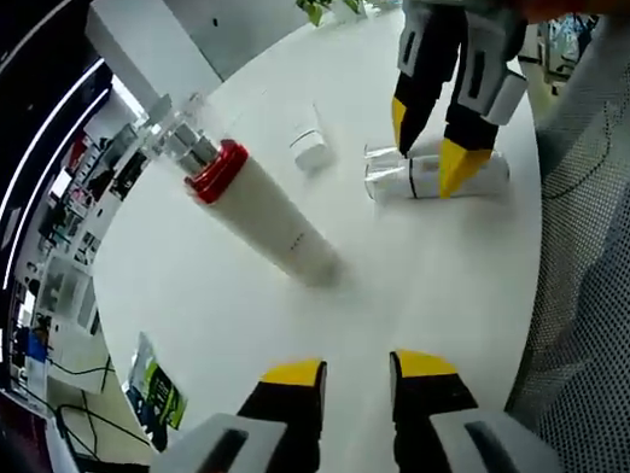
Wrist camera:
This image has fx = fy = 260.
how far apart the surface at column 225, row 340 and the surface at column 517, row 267 approximately 26.5 centimeters
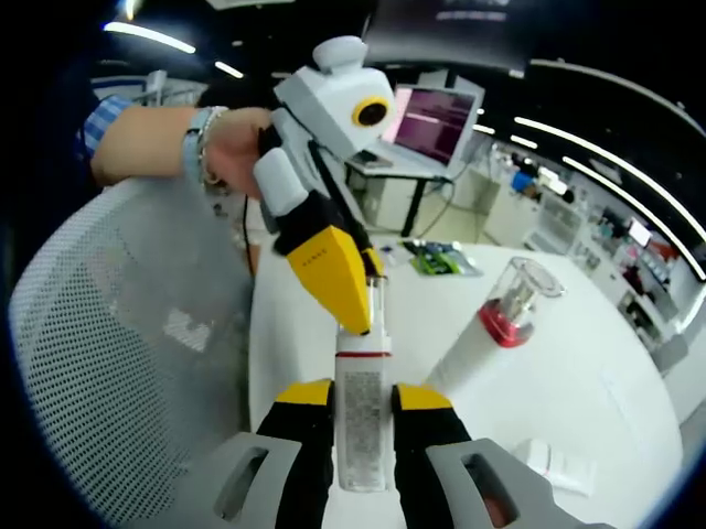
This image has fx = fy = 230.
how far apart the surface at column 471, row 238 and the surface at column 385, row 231 approximately 115.3 centimeters
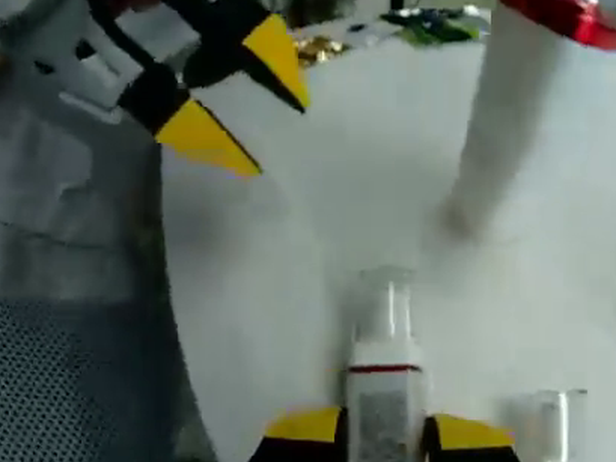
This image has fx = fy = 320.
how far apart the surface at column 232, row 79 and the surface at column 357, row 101 approximately 14.3 centimeters
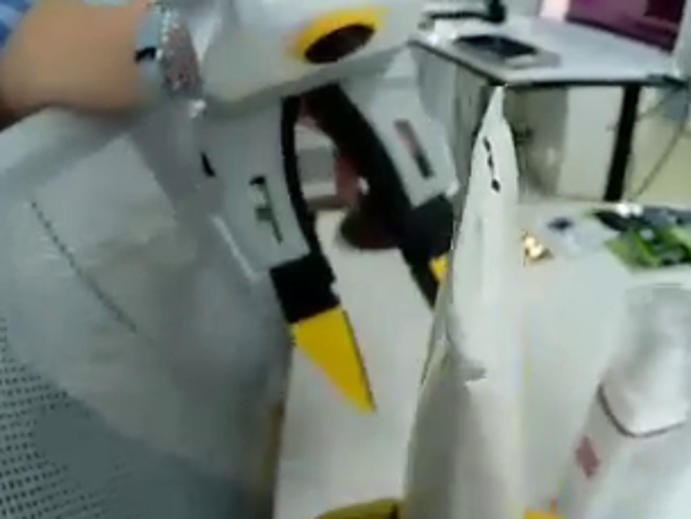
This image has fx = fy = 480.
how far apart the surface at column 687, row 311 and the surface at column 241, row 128 approximately 16.5 centimeters
